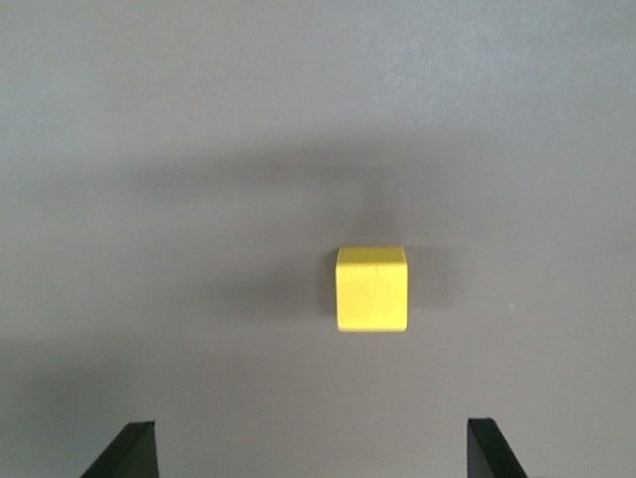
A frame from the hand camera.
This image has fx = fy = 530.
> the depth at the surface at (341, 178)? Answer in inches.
It's roughly 15.6 in from the lens.
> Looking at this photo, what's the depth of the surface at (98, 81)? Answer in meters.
The camera is 0.399 m from the surface at (98, 81).
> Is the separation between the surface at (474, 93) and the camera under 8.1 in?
no
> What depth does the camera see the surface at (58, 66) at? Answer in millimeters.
I'd say 399 mm.
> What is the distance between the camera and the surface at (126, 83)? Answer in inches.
I'd estimate 15.6 in.
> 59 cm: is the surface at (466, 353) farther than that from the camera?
no
